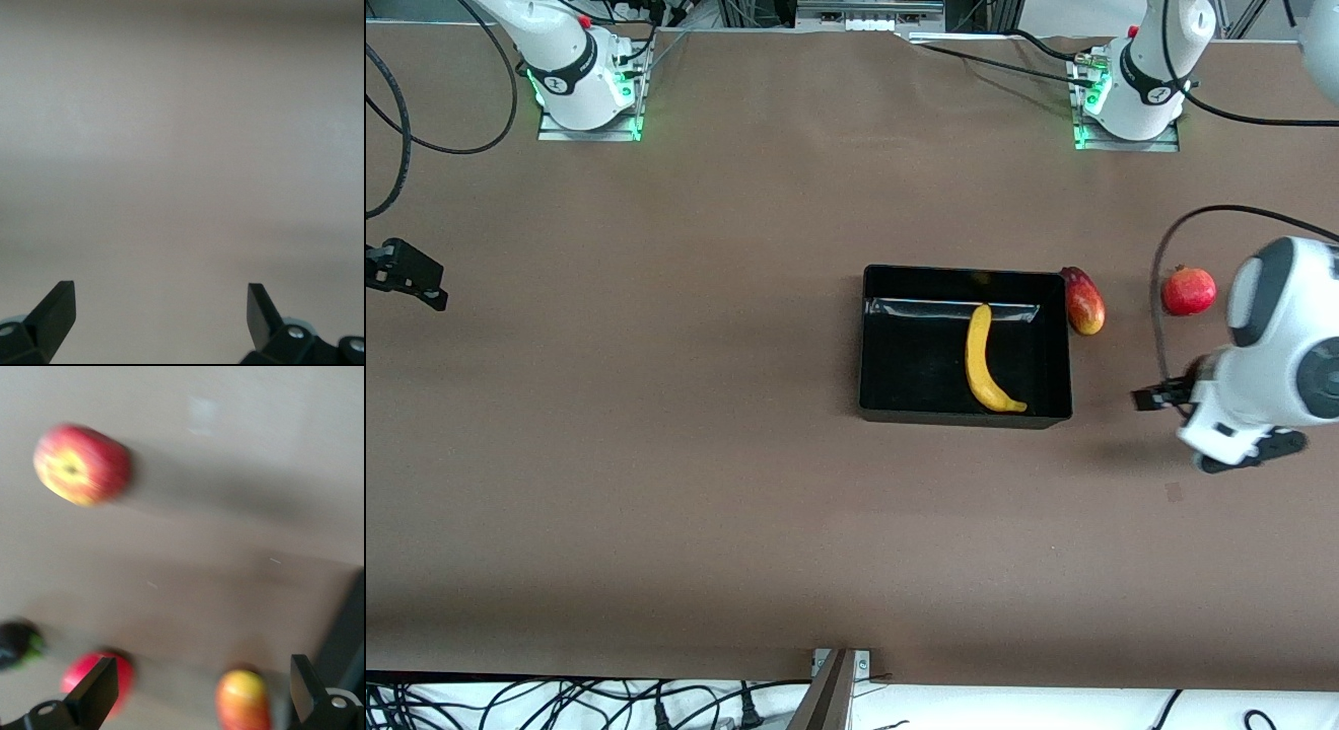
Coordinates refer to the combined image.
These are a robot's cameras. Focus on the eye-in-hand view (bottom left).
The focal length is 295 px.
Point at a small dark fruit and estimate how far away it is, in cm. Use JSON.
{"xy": [10, 643], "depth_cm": 36.1}
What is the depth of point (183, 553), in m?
0.326
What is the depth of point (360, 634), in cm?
24.1
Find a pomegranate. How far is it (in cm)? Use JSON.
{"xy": [125, 675], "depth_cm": 36.5}
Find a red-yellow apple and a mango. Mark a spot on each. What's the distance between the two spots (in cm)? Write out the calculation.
Red-yellow apple: pixel (80, 464), depth ≈ 24.8 cm
Mango: pixel (242, 699), depth ≈ 33.2 cm
Gap across the image ≈ 28.1 cm
Depth gap = 33.2 − 24.8 = 8.4 cm
Distance = √(gap across the image² + depth gap²) = √(28.1² + 8.4²) = 29.3 cm
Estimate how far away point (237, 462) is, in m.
0.283
